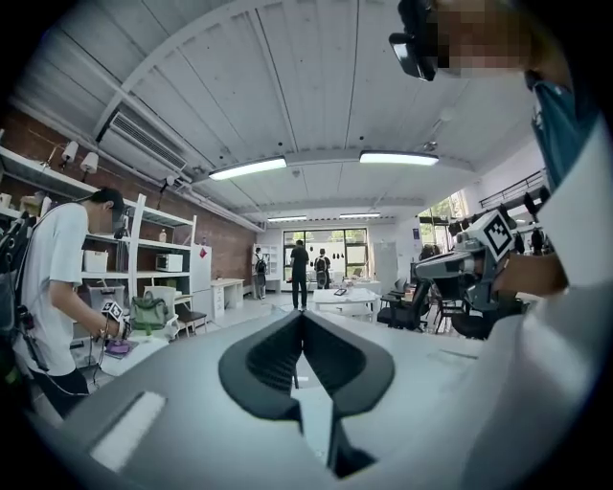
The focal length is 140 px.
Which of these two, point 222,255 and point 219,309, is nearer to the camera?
point 219,309

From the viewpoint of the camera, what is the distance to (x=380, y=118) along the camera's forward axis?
1338 millimetres

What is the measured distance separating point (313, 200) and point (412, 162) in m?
2.71

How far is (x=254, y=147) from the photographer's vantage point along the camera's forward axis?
1898 millimetres

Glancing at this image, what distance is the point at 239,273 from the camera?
15.776 ft

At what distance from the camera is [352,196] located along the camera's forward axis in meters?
3.72

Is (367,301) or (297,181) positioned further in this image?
(297,181)

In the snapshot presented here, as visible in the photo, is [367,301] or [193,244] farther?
[193,244]

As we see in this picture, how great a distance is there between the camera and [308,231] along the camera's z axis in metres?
5.66

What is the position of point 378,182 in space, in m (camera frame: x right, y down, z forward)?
(1.710, -1.377, 2.930)

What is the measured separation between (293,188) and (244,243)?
121.90 inches

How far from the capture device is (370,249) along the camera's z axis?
5342 millimetres

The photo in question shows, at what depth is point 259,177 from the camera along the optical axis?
9.054 ft

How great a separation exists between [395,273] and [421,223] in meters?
2.47

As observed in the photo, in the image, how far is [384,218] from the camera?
209.88 inches

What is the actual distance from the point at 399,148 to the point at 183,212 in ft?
14.00

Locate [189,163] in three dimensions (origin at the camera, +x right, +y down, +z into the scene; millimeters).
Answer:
(-1981, -1382, 1926)

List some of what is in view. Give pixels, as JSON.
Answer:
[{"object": "white shirt", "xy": [62, 258]}]
